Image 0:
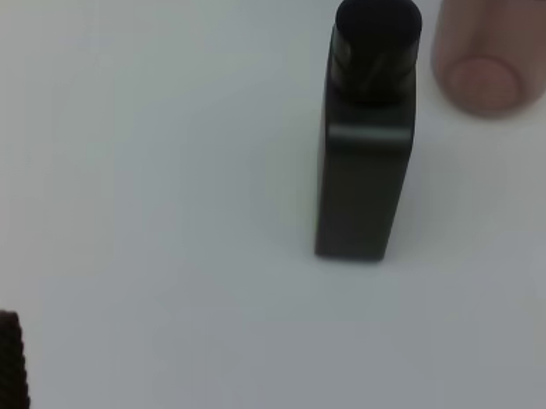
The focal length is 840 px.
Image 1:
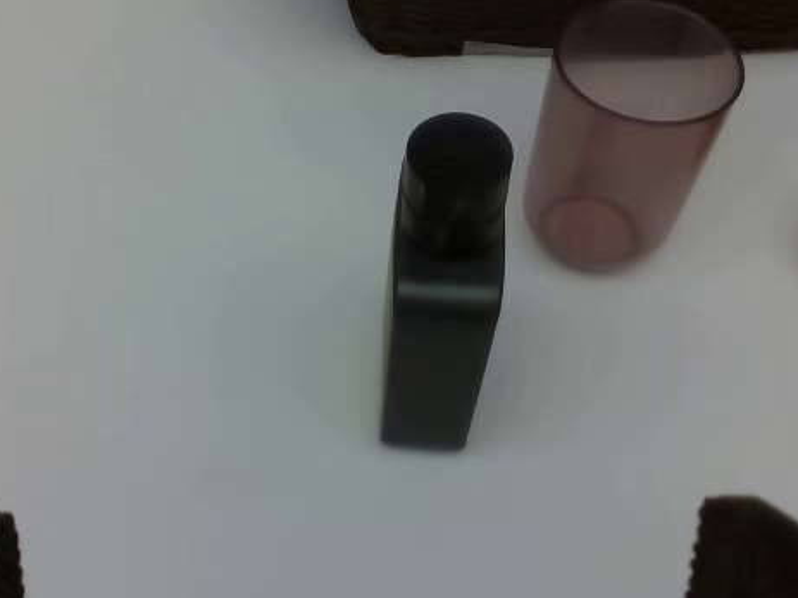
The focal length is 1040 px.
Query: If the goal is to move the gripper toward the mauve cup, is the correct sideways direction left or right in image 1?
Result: Right
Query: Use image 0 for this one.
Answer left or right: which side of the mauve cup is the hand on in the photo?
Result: Left
